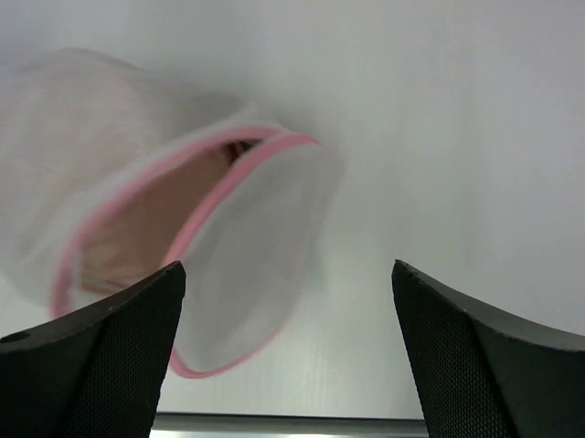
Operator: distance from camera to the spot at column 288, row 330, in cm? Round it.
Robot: Roughly 29 cm.
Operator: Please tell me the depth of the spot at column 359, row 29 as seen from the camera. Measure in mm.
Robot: Roughly 302 mm.
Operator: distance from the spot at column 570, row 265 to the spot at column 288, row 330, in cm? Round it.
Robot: Roughly 25 cm.
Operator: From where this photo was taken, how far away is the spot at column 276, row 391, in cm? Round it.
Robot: Roughly 29 cm.
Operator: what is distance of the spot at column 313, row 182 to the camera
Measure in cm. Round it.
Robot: Roughly 29 cm.
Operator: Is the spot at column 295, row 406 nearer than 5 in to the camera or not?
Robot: No.
